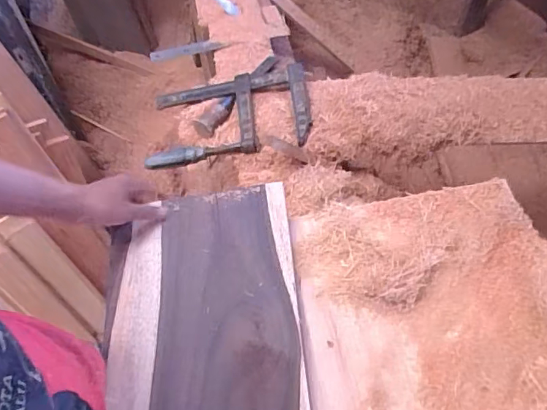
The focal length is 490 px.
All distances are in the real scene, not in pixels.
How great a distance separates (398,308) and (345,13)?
1.375 m

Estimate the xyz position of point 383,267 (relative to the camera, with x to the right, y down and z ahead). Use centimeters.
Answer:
(14.5, 8.2, 64.4)

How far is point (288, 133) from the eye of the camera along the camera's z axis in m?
0.903

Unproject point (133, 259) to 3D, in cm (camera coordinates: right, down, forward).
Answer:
(-19.3, 7.5, 67.4)

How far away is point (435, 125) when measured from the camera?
889 mm

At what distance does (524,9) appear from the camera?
1.872m

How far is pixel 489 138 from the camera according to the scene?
3.052ft

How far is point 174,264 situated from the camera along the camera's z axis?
0.668 meters

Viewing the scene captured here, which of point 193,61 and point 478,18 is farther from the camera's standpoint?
point 478,18

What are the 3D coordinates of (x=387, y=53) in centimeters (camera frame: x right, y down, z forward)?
(38.1, -50.7, 163.9)

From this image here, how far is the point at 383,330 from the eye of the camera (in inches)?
24.41

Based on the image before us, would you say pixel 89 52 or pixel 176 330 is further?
pixel 89 52

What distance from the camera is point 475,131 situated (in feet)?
2.993

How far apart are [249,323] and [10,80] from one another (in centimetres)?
111.0

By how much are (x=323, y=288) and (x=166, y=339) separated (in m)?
0.211

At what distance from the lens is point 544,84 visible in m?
0.965

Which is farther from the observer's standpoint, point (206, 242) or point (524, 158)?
point (524, 158)

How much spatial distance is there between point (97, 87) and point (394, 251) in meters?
1.644

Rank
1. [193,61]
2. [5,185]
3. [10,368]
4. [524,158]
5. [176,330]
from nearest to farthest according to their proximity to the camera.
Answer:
[10,368]
[5,185]
[176,330]
[524,158]
[193,61]

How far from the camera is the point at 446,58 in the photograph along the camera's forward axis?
1.943m

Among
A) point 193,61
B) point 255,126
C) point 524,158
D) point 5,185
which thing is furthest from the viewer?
point 193,61

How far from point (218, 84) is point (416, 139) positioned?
0.395 meters

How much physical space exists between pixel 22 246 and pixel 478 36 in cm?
187.9
